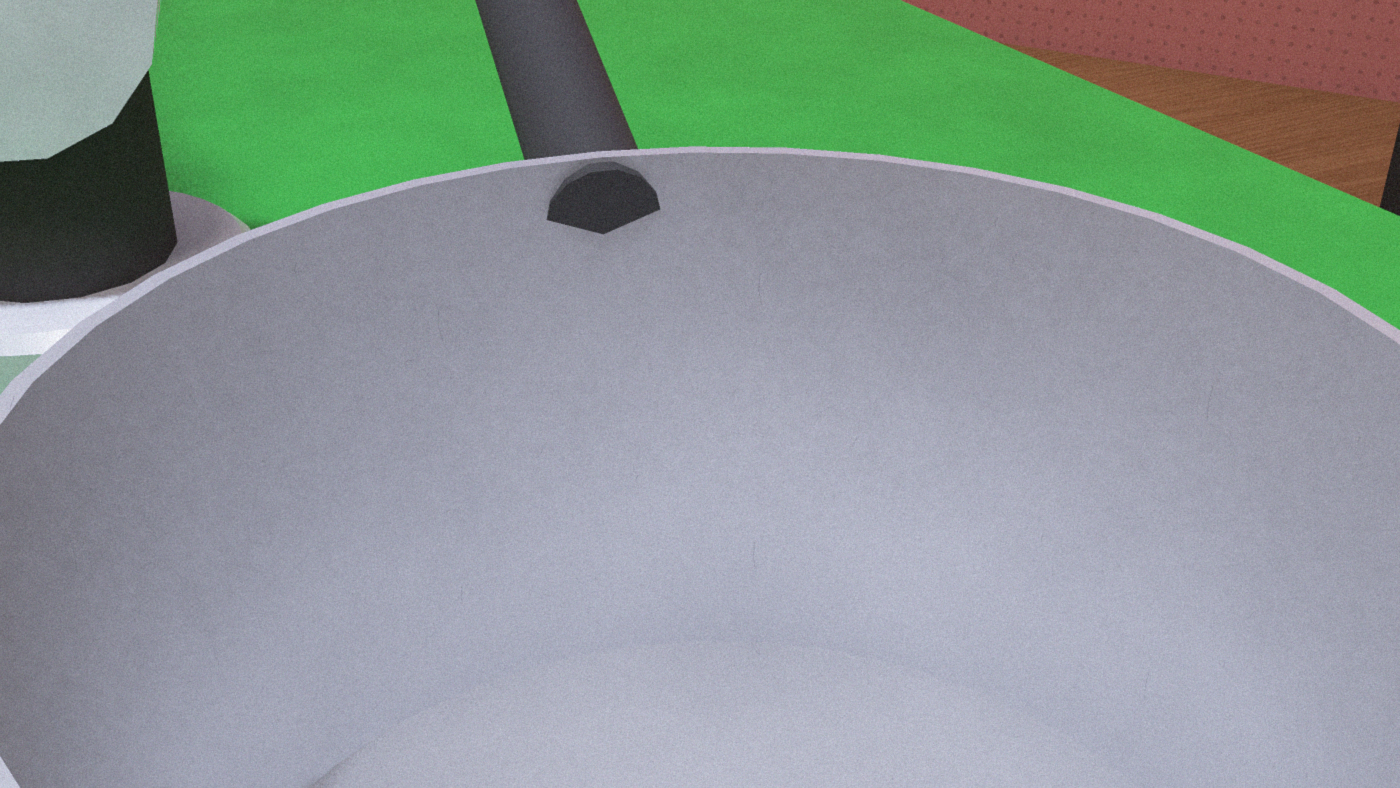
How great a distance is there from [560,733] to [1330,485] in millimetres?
154

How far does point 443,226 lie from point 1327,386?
0.150 m

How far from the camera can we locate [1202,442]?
270mm

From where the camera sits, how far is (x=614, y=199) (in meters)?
0.290

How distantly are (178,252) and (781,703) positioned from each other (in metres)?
0.224

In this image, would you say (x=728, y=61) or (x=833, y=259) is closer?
(x=833, y=259)

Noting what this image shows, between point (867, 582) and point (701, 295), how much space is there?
0.073m

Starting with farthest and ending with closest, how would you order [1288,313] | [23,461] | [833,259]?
[833,259]
[1288,313]
[23,461]

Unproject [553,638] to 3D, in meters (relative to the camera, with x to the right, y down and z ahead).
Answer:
(-0.031, 0.052, 0.333)

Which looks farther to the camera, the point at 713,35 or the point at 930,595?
the point at 713,35

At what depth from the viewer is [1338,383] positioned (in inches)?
9.46

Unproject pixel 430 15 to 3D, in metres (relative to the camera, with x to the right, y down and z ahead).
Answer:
(-0.129, -0.182, 0.760)

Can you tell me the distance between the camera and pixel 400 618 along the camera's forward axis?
12.17 inches

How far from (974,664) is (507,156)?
0.337 metres

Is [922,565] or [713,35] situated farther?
[713,35]

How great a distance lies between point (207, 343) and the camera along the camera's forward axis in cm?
25.2

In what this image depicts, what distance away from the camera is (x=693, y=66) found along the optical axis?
2.284 ft

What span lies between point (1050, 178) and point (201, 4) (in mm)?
432

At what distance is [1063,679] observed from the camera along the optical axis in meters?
0.313

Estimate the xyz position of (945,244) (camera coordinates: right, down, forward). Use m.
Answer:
(0.045, -0.027, 0.290)

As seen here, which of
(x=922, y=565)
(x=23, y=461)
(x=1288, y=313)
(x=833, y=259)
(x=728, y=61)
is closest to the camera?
(x=23, y=461)

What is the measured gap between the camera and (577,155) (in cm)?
28.8

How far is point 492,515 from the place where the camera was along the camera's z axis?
31.3 centimetres
